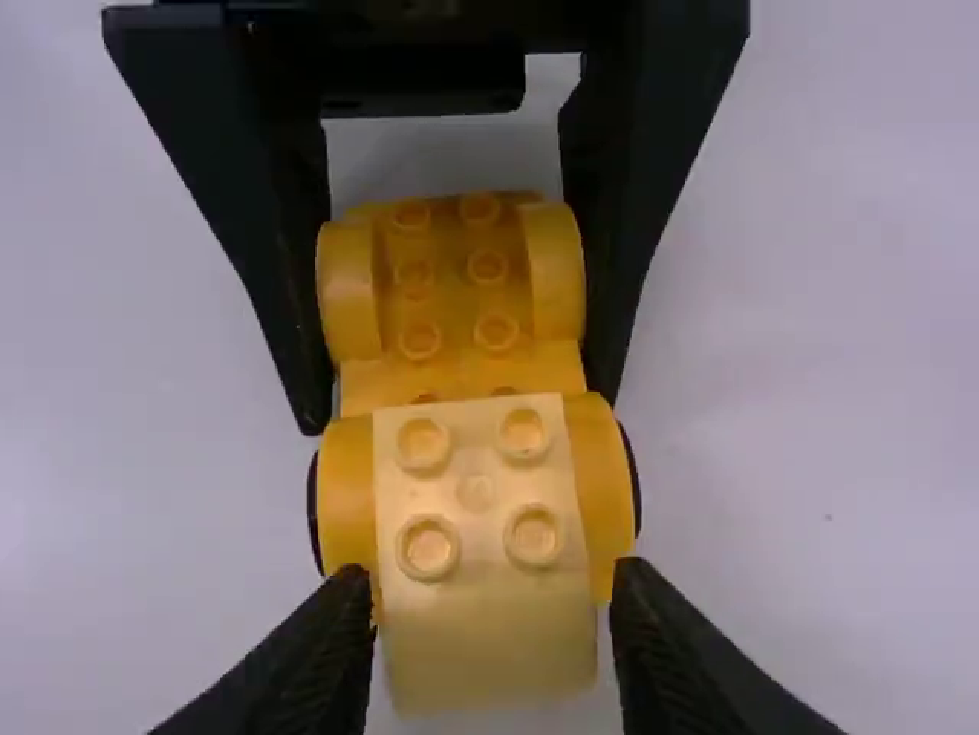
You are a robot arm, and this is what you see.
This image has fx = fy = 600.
sideways and up-down end effector shift to the pale block @ (484,489)	0.002 m to the left and 0.013 m up
forward gap from the gripper tips along the tool axis to the pale block @ (484,489)	0.011 m
